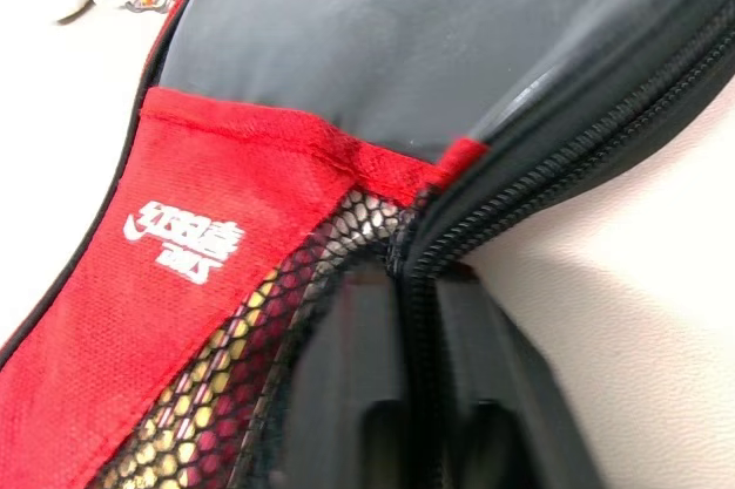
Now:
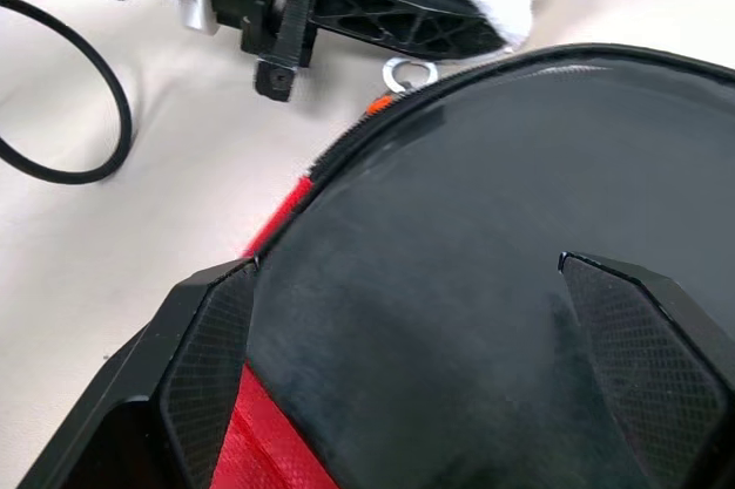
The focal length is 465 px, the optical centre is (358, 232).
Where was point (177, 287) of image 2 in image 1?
on the gripper
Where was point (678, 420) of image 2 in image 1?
on the gripper
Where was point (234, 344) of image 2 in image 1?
on the gripper
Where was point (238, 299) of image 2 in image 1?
on the gripper
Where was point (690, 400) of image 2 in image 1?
on the gripper
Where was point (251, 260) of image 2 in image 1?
on the gripper
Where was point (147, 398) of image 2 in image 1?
on the gripper
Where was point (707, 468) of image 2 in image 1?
on the gripper
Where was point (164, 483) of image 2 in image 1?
on the gripper
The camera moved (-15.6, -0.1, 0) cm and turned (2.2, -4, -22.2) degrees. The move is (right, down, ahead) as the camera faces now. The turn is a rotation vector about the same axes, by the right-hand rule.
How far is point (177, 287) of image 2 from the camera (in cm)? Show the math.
Match in image 1: it moves with the camera, so can't triangulate
Estimated depth ≈ 7.8 cm
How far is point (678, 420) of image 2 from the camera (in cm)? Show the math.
Match in image 1: it moves with the camera, so can't triangulate
Estimated depth ≈ 6.5 cm
